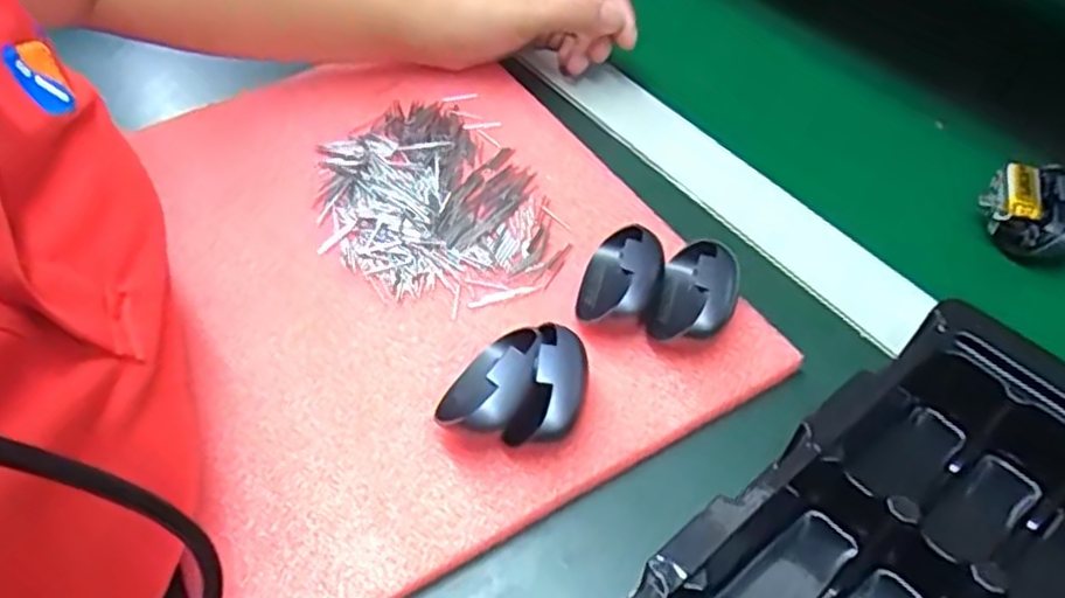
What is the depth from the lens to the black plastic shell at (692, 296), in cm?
36.0
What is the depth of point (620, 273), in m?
0.359
